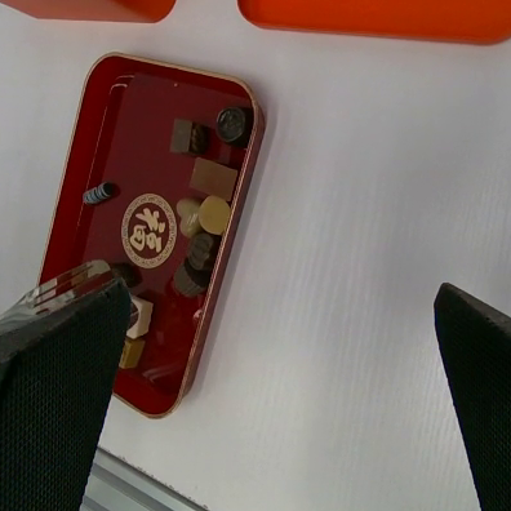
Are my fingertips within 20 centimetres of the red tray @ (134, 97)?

No.

